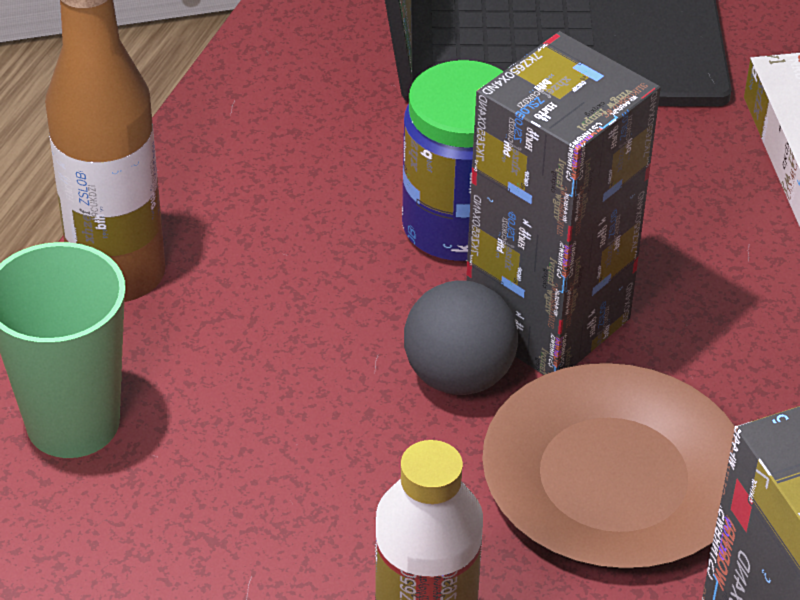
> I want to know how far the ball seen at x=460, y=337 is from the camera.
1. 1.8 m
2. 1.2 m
2
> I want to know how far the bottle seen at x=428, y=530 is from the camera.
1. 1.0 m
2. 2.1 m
1
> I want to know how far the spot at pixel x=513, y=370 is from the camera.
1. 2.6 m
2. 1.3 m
2
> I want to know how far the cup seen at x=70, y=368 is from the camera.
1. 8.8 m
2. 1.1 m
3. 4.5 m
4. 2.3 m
2
